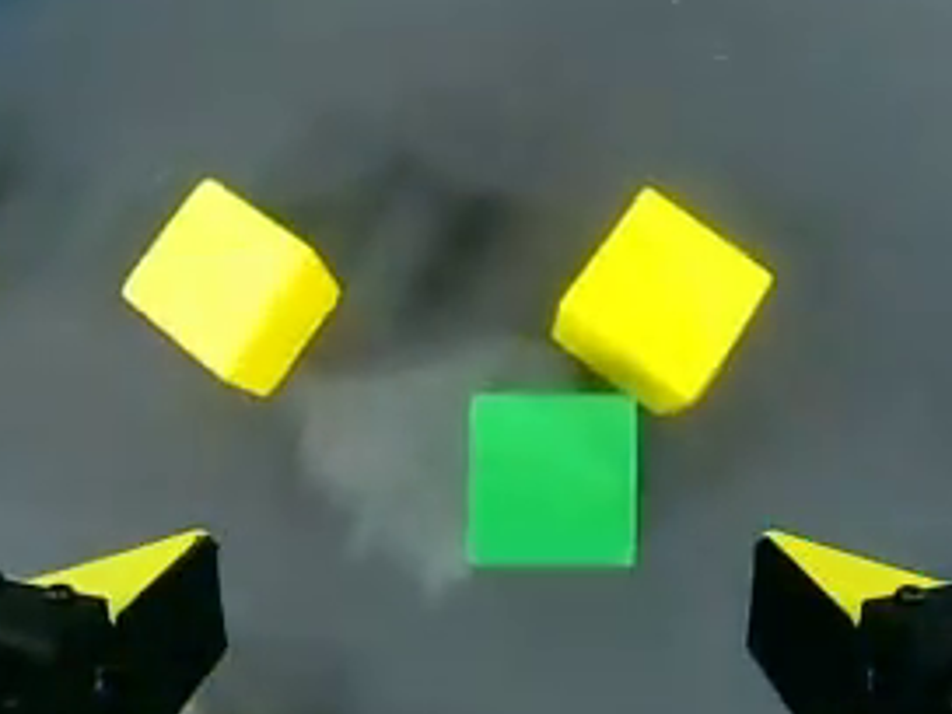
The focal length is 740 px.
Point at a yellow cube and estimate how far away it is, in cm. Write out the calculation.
Pixel: (666, 295)
Edges: (591, 257), (726, 352)
Apparent size = √((726 − 591)² + (352 − 257)²) = 165 px
True size ≈ 3.0 cm
Distance from the camera = focal length × true size ÷ apparent size = 740 × 3.0 ÷ 165 = 13.5 cm
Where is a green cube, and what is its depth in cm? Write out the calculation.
Pixel: (547, 453)
Edges: (551, 397), (551, 565)
Apparent size = 565 − 397 = 168 px
True size ≈ 2.9 cm
Distance from the camera = focal length × true size ÷ apparent size = 740 × 2.9 ÷ 168 = 12.8 cm
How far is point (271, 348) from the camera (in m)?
0.14
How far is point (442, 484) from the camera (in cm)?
14.8
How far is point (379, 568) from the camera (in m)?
0.14
